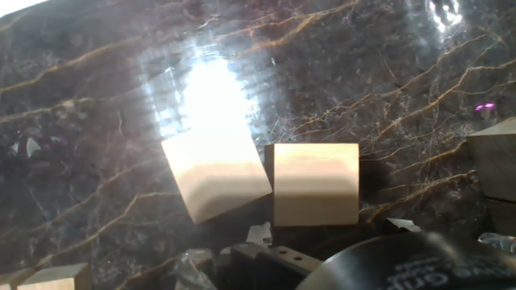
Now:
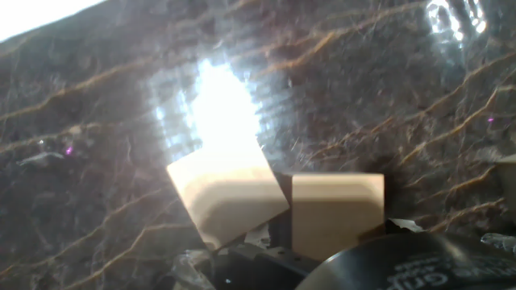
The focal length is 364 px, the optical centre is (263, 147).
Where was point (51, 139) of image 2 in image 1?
[45, 112]
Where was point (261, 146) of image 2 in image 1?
[247, 120]
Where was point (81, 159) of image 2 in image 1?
[75, 131]
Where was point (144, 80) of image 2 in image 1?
[134, 57]
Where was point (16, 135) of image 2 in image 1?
[11, 108]
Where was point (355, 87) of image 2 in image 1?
[335, 65]
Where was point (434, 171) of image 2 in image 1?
[410, 144]
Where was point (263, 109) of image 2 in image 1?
[248, 85]
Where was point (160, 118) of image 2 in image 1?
[150, 93]
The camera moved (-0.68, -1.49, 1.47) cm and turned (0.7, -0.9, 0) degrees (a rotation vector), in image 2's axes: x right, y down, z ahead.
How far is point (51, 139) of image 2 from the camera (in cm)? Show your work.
Same point in image 1: (45, 112)
Lens distortion: small
Without the rotation = (45, 112) rotated by (-0.7, 0.9, 0) degrees = (53, 117)
Parallax in y = 117 - 139 = -22 px
Pixels from centre = 117 - 147 = -30 px
Depth = (focal length * move down - pixels from centre * move ahead) / parallax = (364 * (-1.49) - (-30) * 1.47) / (-22) = (-542.36 - (-44.1)) / (-22) = -498.26 / (-22) = 22.6 cm
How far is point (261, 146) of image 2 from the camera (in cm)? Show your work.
Same point in image 1: (247, 120)
Lens distortion: small
Without the rotation = (247, 120) rotated by (-0.7, 0.9, 0) degrees = (253, 124)
Parallax in y = 124 - 146 = -22 px
Pixels from centre = 124 - 147 = -23 px
Depth = (focal length * move down - pixels from centre * move ahead) / parallax = (364 * (-1.49) - (-23) * 1.47) / (-22) = (-542.36 - (-33.81)) / (-22) = -508.55 / (-22) = 23.1 cm
